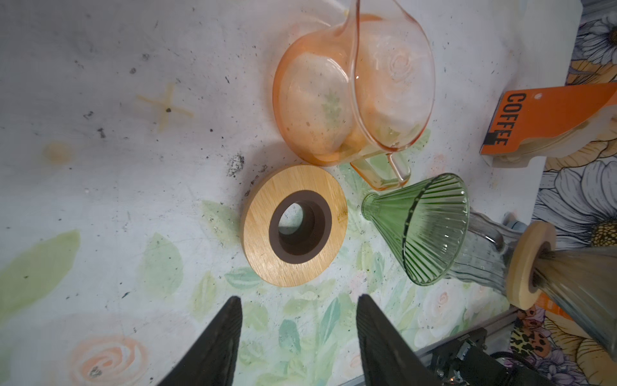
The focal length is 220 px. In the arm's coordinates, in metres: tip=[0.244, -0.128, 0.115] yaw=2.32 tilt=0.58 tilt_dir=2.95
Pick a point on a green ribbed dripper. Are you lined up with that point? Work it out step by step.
Green ribbed dripper: at (425, 242)
Where the gripper would land: (249, 245)
Offset right in the image ≈ 0.173 m
Offset up in the image ≈ -0.020 m
Image right, in the arm's axes = (cos(yaw), sin(yaw)) = (cos(2.32), sin(2.32)) = (-0.681, 0.732)
Image up, in the arm's axes = (-sin(yaw), cos(yaw)) = (-0.732, -0.681)
Move = offset right × image right + offset up × image up = 0.173 × (-0.681, 0.732) + (-0.020) × (-0.732, -0.681) = (-0.103, 0.140) m
New position = tip + move = (0.244, -0.128) + (-0.103, 0.140) = (0.141, 0.012) m
Distance to move = √((-0.103)² + 0.140²) = 0.174 m
Lined up (within 0.02 m)? 0.174 ≥ 0.02, so no
